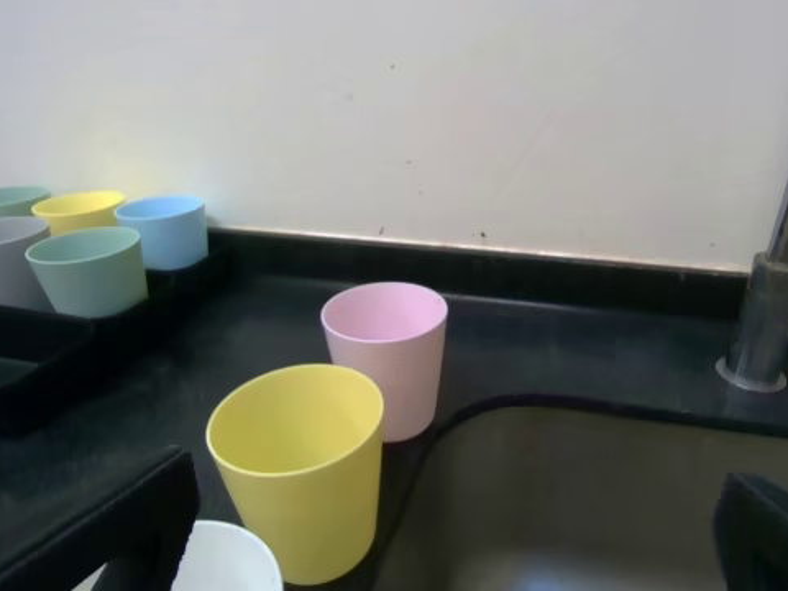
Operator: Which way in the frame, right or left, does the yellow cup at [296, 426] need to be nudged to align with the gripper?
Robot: right
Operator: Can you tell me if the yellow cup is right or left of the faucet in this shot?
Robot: left
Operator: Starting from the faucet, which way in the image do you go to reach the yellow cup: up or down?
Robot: down
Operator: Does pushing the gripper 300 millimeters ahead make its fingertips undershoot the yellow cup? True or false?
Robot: false
